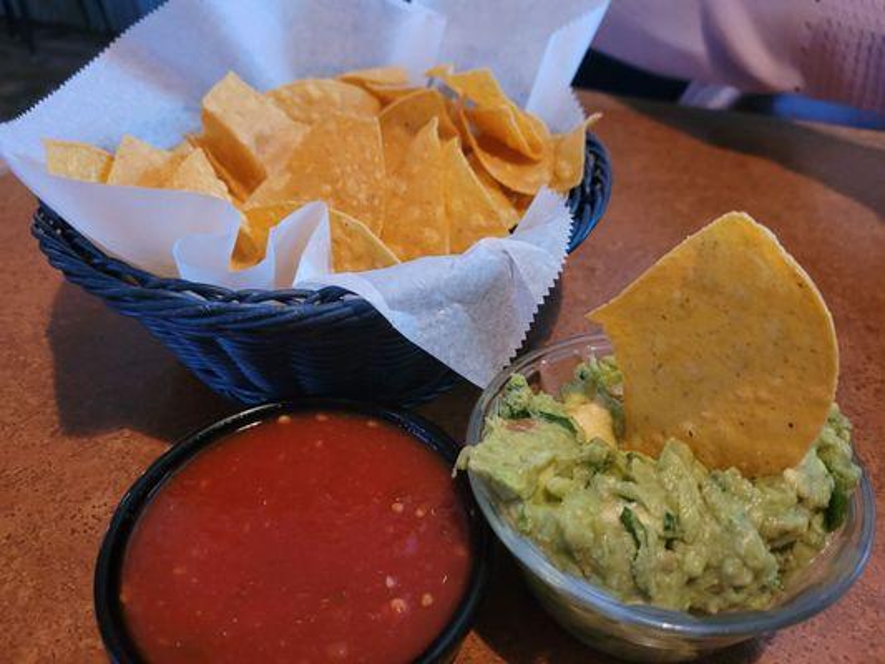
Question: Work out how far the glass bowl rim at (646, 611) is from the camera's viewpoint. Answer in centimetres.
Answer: Somewhere near 34.2 cm.

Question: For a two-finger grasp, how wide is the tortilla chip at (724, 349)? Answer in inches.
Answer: Looks like 2.9 in.

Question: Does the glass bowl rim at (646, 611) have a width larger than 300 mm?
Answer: no

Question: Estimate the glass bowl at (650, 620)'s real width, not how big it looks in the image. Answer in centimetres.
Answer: 11.1 cm or so.

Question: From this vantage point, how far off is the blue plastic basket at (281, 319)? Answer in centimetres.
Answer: The blue plastic basket at (281, 319) sits about 39.6 cm away.

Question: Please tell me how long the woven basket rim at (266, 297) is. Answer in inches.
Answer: About 7.6 in.

